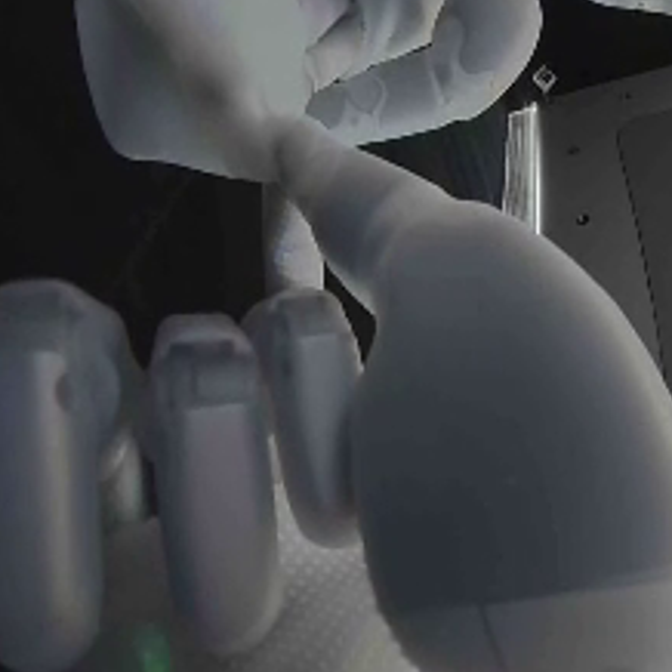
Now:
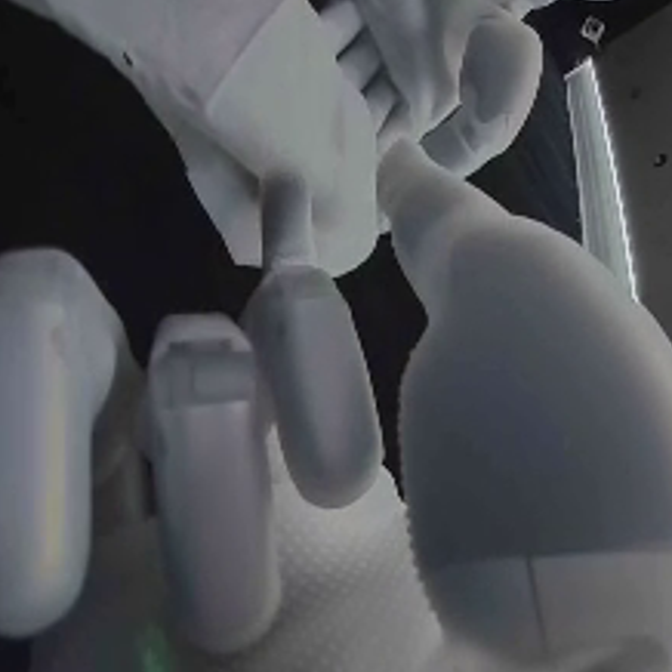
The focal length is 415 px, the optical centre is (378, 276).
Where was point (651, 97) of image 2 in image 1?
[586, 158]
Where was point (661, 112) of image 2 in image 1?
[592, 175]
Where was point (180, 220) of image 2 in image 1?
[96, 121]
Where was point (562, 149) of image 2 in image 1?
[493, 182]
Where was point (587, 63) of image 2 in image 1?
[532, 108]
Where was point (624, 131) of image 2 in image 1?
[553, 181]
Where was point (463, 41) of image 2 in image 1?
out of view
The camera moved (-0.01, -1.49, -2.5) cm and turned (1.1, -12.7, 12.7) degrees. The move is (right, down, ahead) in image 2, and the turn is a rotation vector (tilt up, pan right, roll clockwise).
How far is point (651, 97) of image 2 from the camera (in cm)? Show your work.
In image 1: (586, 158)
Lens distortion: too large to triangulate
Depth ≈ 188.4 cm
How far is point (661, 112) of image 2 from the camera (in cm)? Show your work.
In image 1: (592, 175)
Lens distortion: too large to triangulate
Depth ≈ 178.3 cm
